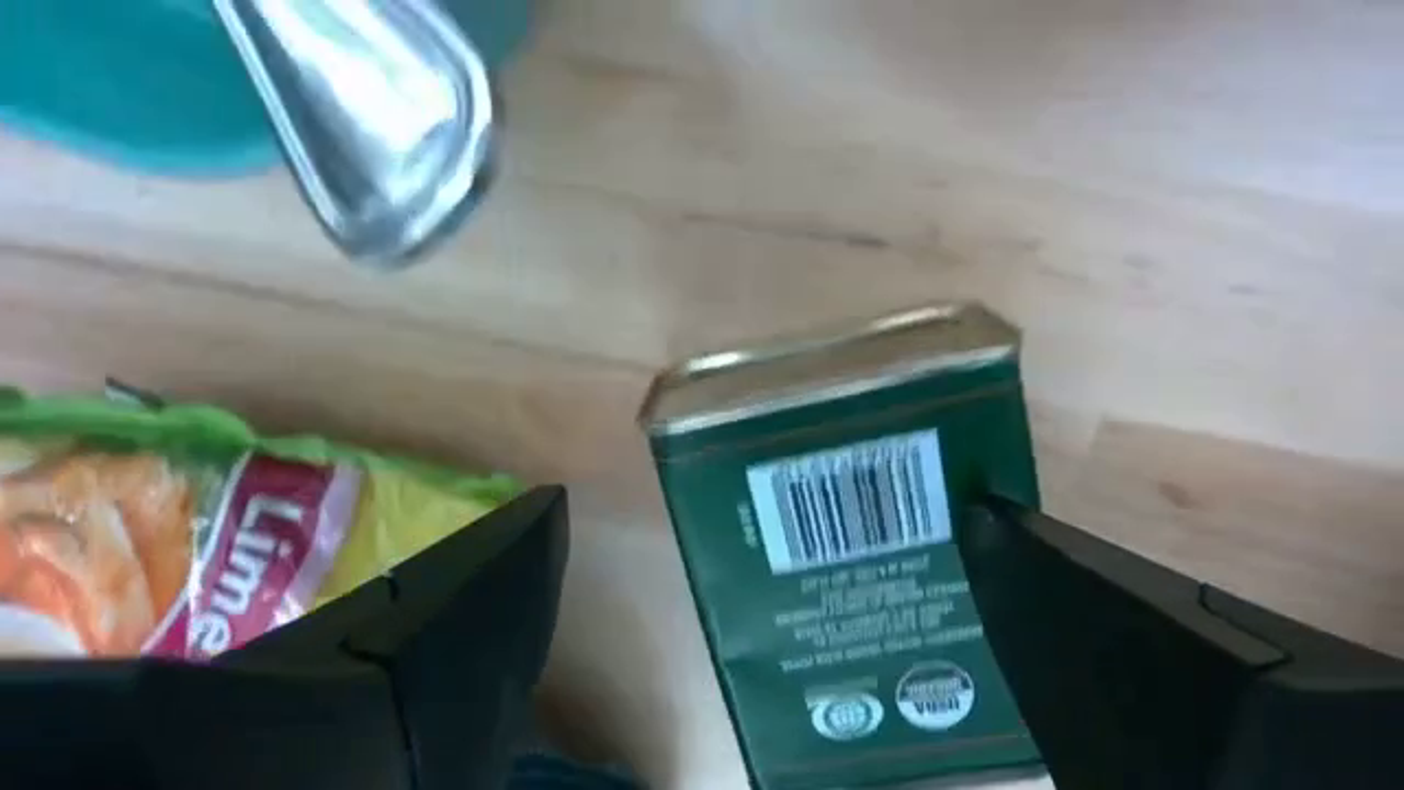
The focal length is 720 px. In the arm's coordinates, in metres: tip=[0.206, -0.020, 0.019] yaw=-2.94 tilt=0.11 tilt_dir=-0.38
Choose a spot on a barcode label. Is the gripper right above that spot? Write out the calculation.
Barcode label: pixel (867, 549)
Going straight down, the gripper lands at: (771, 508)
Gap right in the image ≈ 0.016 m
Gap up in the image ≈ -0.007 m
Image right, in the arm's axes = (cos(yaw), sin(yaw)) = (cos(-2.94), sin(-2.94)) = (-0.980, -0.200)
Image up, in the arm's axes = (-sin(yaw), cos(yaw)) = (0.200, -0.980)
Move = gap right × image right + gap up × image up = 0.016 × (-0.980, -0.200) + (-0.007) × (0.200, -0.980) = (-0.017, 0.004) m
Goal = tip + move = (0.206, -0.020) + (-0.017, 0.004) = (0.189, -0.016) m
Length of the move = √((-0.017)² + 0.004²) = 0.017 m
Lined up (within 0.02 m)? 0.017 < 0.02, so yes
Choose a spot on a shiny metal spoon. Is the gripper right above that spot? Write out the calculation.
Shiny metal spoon: pixel (376, 108)
Going straight down, the gripper lands at: (771, 508)
Gap right in the image ≈ -0.035 m
Gap up in the image ≈ 0.055 m
Image right, in the arm's axes = (cos(yaw), sin(yaw)) = (cos(-2.94), sin(-2.94)) = (-0.980, -0.200)
Image up, in the arm's axes = (-sin(yaw), cos(yaw)) = (0.200, -0.980)
Move = gap right × image right + gap up × image up = -0.035 × (-0.980, -0.200) + 0.055 × (0.200, -0.980) = (0.045, -0.047) m
Goal = tip + move = (0.206, -0.020) + (0.045, -0.047) = (0.251, -0.067) m
Length of the move = √(0.045² + (-0.047)²) = 0.065 m
Lined up (within 0.02 m)? 0.065 ≥ 0.02, so no
